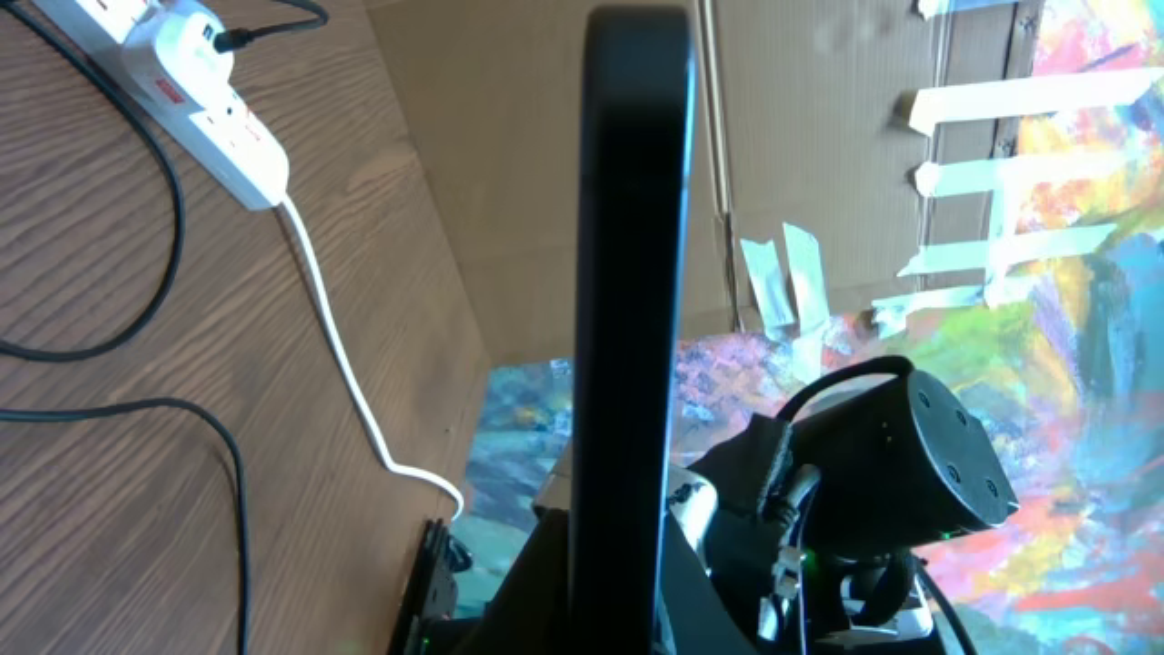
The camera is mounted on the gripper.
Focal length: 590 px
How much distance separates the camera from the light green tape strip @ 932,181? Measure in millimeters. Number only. 877
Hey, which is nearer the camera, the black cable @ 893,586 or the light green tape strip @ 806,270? black cable
